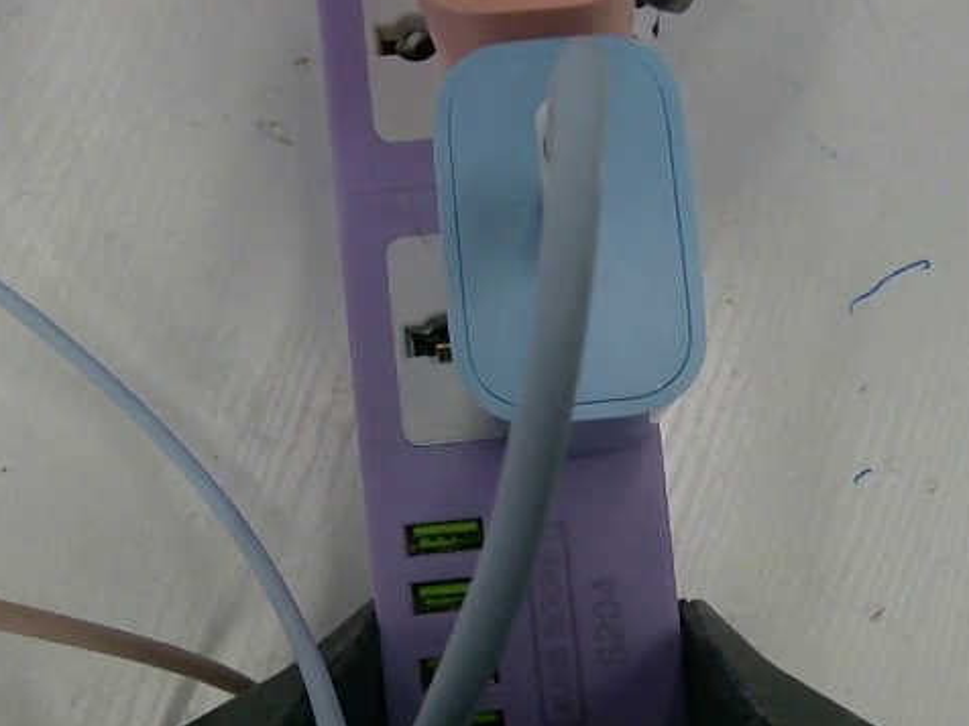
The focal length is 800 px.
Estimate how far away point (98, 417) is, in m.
0.145
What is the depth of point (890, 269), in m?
0.180
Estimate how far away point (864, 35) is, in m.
0.180
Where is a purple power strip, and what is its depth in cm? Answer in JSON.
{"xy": [587, 696], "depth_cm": 12.5}
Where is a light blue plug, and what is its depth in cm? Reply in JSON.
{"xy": [642, 360], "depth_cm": 8.4}
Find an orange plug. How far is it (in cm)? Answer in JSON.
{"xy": [469, 15], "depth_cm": 8.9}
